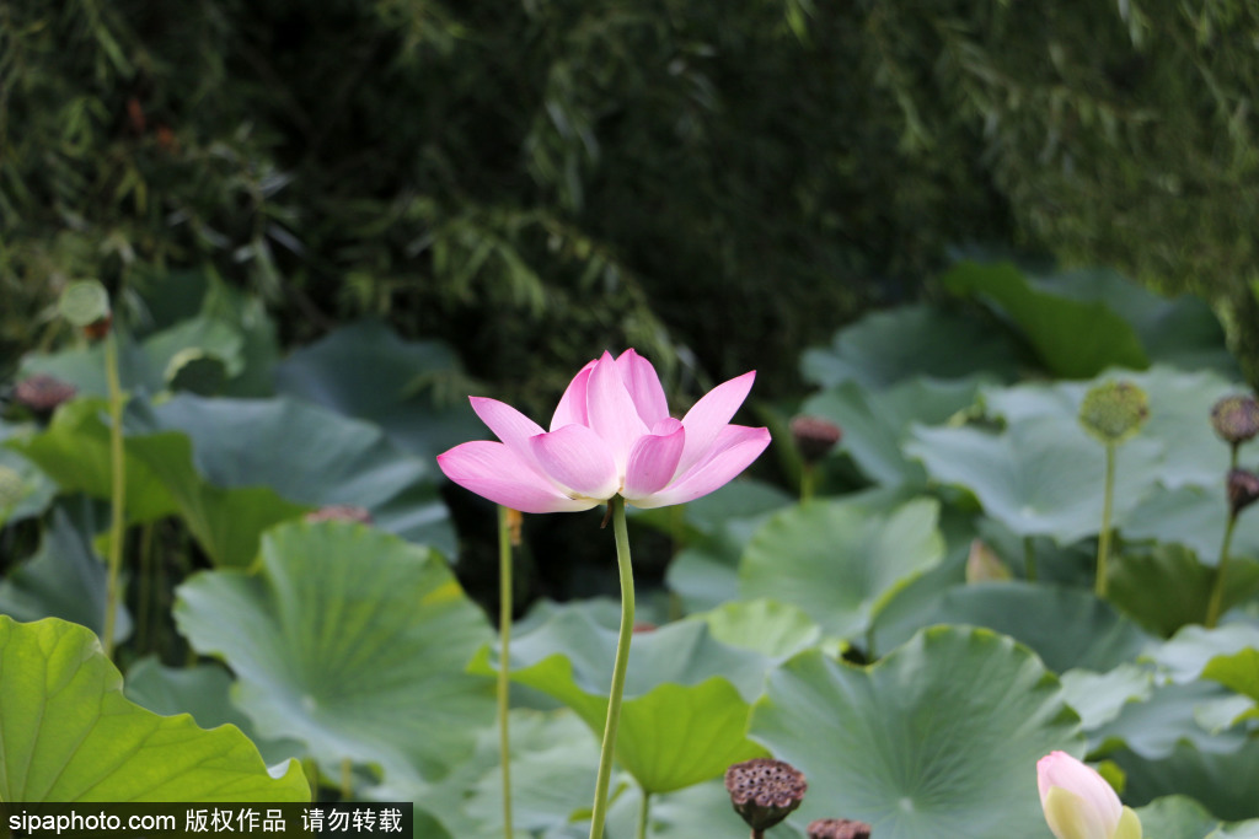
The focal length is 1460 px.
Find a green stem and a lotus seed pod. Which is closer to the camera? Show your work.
Green stem: at (116, 488), depth ~ 167.9 cm
Lotus seed pod: at (765, 790), depth ~ 113.3 cm
Comparison: 113.3 < 167.9
Answer: lotus seed pod
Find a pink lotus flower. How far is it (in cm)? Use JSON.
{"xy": [609, 442], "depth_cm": 100.1}
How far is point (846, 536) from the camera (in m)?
2.130
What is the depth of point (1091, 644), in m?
1.817
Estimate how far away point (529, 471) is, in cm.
99.5
